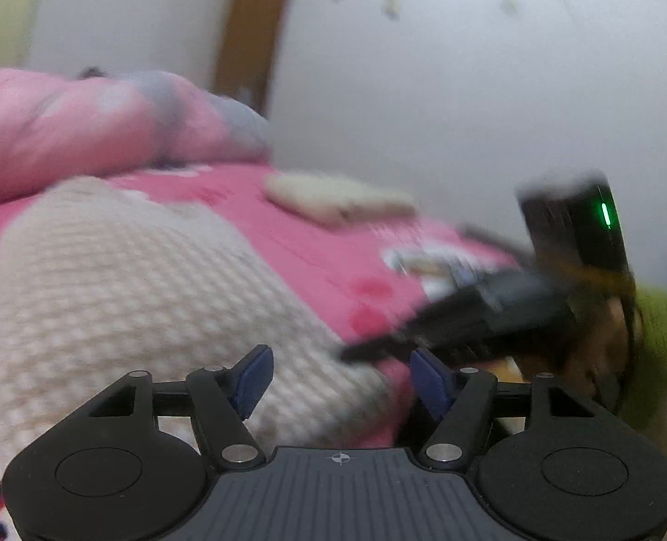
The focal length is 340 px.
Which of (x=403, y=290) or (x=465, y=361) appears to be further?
(x=403, y=290)

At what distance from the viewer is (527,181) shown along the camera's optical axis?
1130mm

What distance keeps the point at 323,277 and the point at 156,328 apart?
0.240 meters

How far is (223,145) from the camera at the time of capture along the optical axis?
0.951 m

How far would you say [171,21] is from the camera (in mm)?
1896

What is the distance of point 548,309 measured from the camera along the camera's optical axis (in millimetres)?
160

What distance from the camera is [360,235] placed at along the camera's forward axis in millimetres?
559

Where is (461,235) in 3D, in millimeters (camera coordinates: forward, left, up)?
(641, -248, 69)

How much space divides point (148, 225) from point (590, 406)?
0.924ft

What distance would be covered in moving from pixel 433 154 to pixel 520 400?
1442 mm

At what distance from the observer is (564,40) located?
2.862 ft

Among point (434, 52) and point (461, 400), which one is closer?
point (461, 400)

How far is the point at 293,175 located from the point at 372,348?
557 mm

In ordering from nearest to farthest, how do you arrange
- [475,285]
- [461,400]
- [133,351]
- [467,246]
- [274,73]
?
[461,400]
[133,351]
[475,285]
[467,246]
[274,73]

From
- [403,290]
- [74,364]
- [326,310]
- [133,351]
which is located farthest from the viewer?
[403,290]

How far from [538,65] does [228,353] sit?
142.7 centimetres

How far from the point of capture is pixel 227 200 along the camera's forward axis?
0.641 metres

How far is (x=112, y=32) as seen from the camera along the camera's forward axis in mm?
1609

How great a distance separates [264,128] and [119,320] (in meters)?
1.055

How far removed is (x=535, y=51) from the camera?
0.966m

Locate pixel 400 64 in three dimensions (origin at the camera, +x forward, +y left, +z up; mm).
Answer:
(1361, -299, 947)

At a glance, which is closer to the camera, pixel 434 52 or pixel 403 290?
pixel 403 290

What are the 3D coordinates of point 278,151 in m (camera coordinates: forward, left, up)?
(1.998, 0.334, 0.720)
